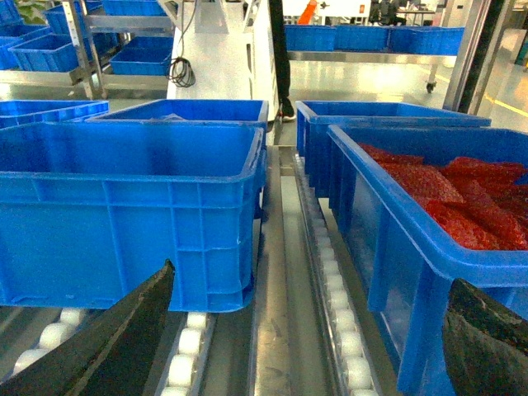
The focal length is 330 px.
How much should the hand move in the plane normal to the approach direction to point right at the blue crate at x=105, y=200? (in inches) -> Left: 6.6in and down: 3.3in
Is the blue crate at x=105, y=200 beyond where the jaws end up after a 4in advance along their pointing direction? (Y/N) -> Y
